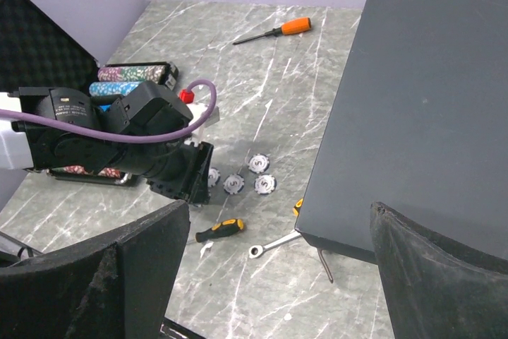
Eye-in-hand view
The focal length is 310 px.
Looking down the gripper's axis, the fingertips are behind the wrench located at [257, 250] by 13.6 centimetres.
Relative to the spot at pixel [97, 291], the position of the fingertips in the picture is higher.
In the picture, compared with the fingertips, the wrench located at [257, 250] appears lower.
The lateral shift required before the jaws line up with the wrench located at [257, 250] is 4.5 centimetres to the left.
